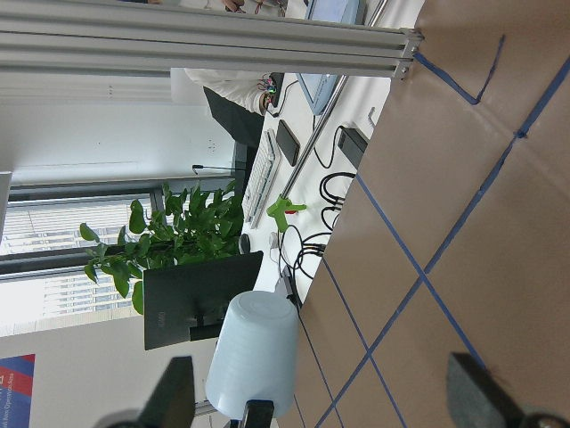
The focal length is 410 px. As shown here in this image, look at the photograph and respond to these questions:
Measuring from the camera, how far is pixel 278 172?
136.1 cm

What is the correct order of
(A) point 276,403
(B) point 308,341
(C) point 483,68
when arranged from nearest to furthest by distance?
(A) point 276,403 < (C) point 483,68 < (B) point 308,341

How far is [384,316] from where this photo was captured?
0.730 meters

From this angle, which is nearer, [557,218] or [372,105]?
[557,218]

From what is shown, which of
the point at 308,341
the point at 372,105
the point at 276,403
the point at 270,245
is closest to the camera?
the point at 276,403

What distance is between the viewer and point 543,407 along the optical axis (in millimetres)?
455

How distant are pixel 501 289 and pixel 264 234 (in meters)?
1.099

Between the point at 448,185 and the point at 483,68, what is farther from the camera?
the point at 448,185

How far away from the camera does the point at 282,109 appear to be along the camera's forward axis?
1.278 m

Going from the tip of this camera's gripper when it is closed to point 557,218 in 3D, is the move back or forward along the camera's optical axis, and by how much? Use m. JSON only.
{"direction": "forward", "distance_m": 0.262}

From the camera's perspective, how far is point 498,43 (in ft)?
1.538

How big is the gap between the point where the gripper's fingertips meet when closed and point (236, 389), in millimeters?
195

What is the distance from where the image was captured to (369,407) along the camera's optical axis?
803mm

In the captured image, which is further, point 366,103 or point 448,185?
point 366,103

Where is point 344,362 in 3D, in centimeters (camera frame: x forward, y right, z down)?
(88.5, 12.2, 31.7)

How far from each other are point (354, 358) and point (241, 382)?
0.564 meters

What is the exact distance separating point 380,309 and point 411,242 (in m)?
0.161

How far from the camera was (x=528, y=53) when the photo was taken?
0.436 m

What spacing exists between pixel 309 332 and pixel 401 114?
0.621 meters

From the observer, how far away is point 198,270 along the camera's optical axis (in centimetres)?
107.3

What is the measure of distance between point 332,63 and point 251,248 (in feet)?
4.044

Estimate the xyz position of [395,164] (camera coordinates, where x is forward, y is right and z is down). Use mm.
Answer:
(662, 174, -79)

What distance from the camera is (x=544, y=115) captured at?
42.6 centimetres

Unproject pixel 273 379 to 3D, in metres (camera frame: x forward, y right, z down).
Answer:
(0.334, -0.011, 0.133)

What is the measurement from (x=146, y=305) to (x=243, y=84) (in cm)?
98.7

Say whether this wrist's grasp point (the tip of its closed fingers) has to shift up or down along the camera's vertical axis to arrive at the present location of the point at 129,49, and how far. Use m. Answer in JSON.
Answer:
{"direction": "up", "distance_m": 0.240}

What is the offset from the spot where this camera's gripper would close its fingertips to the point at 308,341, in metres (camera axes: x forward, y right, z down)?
(0.892, 0.043, 0.265)
